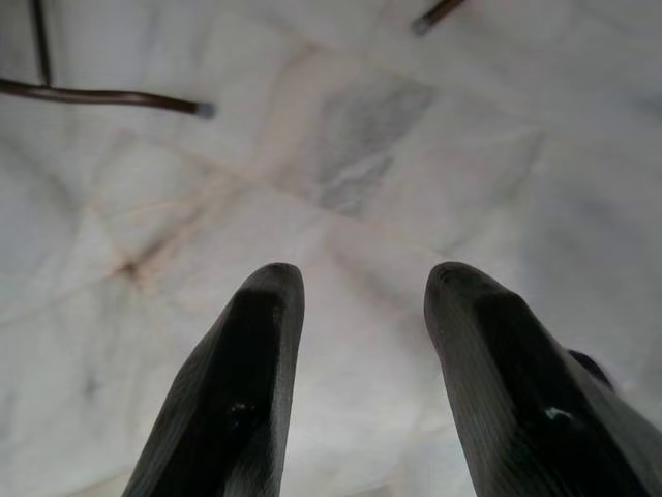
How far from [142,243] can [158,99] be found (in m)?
0.251

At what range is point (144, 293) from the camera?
0.732 m

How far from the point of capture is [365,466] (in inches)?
25.53

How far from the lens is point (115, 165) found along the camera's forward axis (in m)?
0.770

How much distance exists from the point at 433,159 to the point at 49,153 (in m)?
0.718

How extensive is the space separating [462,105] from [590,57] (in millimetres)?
270

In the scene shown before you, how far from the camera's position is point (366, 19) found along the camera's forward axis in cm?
75.5

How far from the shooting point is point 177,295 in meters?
0.719

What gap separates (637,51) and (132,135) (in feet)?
3.106

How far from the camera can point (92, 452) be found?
2.448 ft

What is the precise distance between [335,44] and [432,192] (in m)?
0.332

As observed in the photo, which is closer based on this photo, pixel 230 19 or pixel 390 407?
pixel 390 407

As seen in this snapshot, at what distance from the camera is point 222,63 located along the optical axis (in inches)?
30.41

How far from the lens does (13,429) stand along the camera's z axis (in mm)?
776

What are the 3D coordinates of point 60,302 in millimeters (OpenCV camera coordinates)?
(-508, 101, 764)

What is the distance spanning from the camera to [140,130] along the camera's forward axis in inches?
30.38

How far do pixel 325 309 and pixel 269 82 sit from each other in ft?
1.391

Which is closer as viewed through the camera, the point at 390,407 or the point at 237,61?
the point at 390,407

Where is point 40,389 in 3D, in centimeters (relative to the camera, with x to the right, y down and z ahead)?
(-54.7, 26.4, 76.7)

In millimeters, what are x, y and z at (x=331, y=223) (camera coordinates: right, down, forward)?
(-6, -40, 682)
